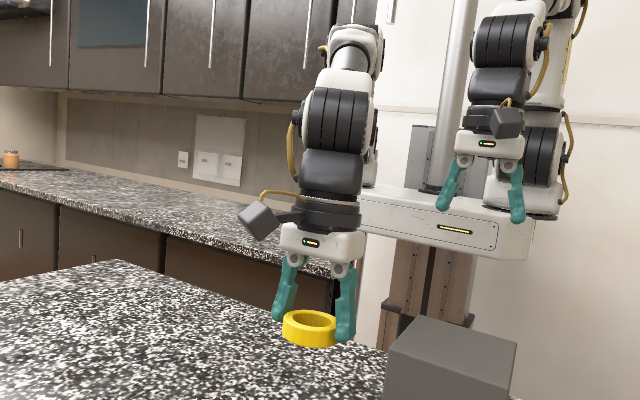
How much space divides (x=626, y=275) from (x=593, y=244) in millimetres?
100

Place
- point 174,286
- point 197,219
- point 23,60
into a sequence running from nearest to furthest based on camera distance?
1. point 174,286
2. point 197,219
3. point 23,60

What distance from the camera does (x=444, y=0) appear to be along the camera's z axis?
3.857 ft

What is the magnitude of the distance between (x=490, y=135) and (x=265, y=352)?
461 mm

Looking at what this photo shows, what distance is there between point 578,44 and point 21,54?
349.6 centimetres

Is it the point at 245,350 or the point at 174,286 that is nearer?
the point at 245,350

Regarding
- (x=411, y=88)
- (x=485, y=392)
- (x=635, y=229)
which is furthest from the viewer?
(x=411, y=88)

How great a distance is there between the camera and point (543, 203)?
735 millimetres

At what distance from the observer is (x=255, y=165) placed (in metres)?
2.77

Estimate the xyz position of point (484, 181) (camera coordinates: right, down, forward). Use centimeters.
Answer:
(37.7, -4.2, 94.8)

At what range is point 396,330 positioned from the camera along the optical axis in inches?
42.04

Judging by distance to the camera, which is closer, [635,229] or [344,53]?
[344,53]

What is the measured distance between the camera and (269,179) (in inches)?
107.25

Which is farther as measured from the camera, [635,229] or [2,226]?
[2,226]

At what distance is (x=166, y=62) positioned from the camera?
7.557 feet

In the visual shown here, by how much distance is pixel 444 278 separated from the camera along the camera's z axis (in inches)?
39.39

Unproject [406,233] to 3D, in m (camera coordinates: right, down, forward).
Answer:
(0.163, 0.063, 0.777)

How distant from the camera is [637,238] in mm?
997

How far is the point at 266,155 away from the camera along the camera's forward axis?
8.936 ft

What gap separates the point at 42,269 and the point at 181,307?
2063 millimetres

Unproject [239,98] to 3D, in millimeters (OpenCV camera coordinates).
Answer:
(-407, -513, 2091)

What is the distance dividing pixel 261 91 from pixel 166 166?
150.0 centimetres

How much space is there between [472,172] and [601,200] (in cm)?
35.8
